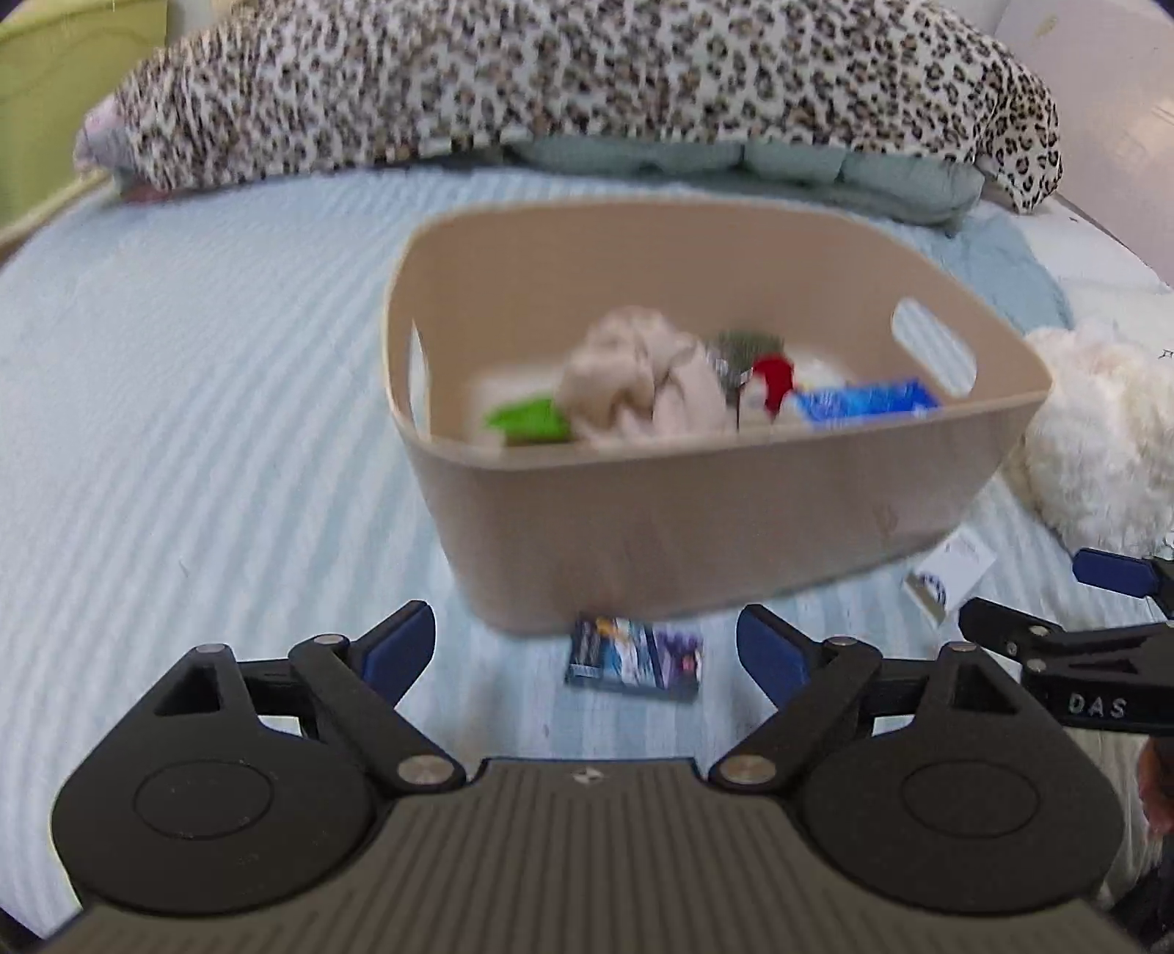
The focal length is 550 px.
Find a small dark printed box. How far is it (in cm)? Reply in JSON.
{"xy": [635, 657], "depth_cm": 19.6}
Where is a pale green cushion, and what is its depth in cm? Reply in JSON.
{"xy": [734, 166], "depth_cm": 67.0}
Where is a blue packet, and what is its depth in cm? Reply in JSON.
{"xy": [866, 401], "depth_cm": 24.2}
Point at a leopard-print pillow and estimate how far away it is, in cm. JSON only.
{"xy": [573, 81], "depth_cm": 50.9}
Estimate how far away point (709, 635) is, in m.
0.228
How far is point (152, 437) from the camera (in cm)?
27.4
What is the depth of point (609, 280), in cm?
31.0
